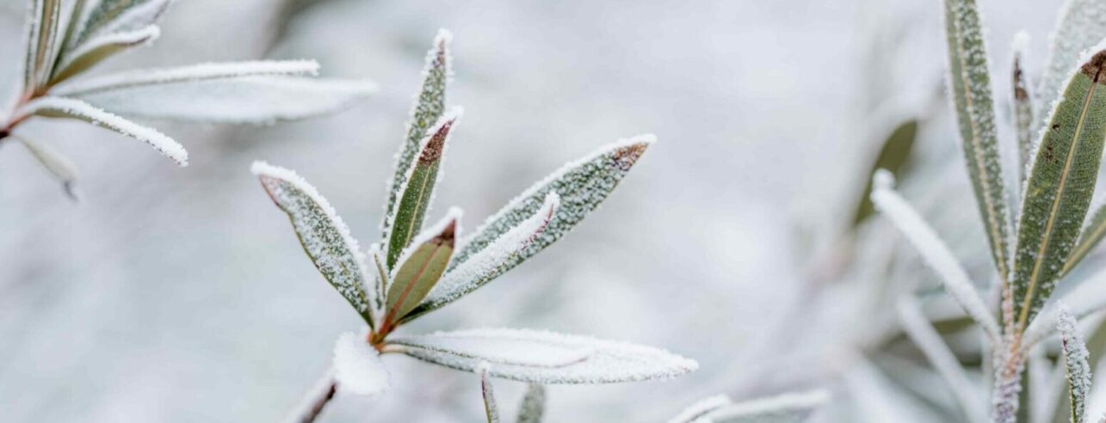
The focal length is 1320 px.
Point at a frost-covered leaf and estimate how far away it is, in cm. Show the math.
Pixel: (228, 98)
Edge pixels: (62, 92), (373, 92)
Size in the image = 373 - 62 = 311 px
Real size ≈ 5.7 cm
Distance from the camera = focal length × real size / size in the image = 1320 × 5.7 / 311 = 24.2 cm
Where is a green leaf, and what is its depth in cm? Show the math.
Pixel: (420, 120)
Edge pixels: (389, 264), (449, 34)
Size in the image = √((449 - 389)² + (264 - 34)²) = 238 px
Real size ≈ 4.0 cm
Distance from the camera = focal length × real size / size in the image = 1320 × 4.0 / 238 = 22.2 cm
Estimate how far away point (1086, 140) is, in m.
0.21
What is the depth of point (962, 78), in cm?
24.3
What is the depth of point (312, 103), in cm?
24.9
